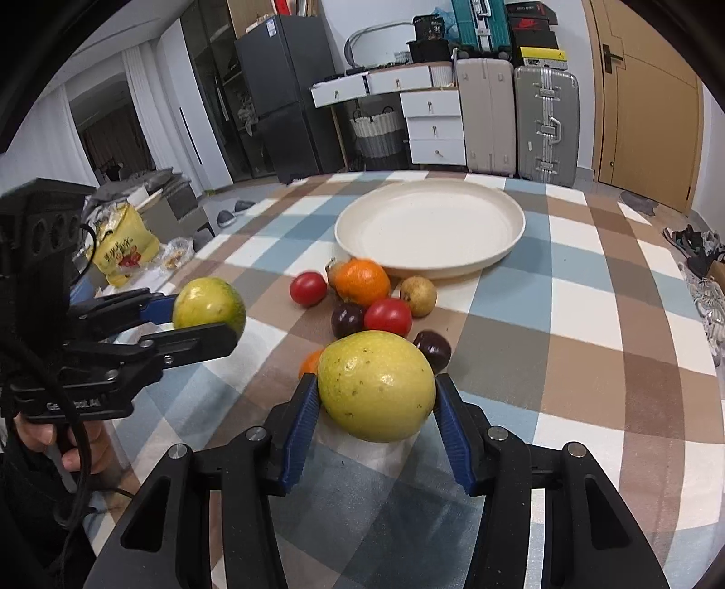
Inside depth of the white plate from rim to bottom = 2.5 cm
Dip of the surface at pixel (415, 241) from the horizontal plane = 1 deg
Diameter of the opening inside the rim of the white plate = 19.1 cm
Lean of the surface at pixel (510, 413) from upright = 90 deg
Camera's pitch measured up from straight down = 50 deg
